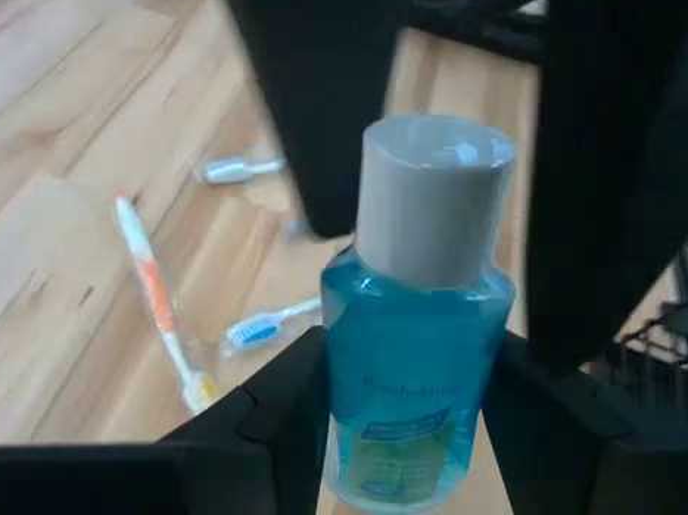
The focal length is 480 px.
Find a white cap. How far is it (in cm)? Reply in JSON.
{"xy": [438, 156], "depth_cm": 6.8}
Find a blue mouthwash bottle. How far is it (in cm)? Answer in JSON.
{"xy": [417, 295], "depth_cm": 7.7}
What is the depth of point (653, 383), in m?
0.317
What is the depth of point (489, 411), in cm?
9.3
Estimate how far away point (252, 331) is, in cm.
28.8
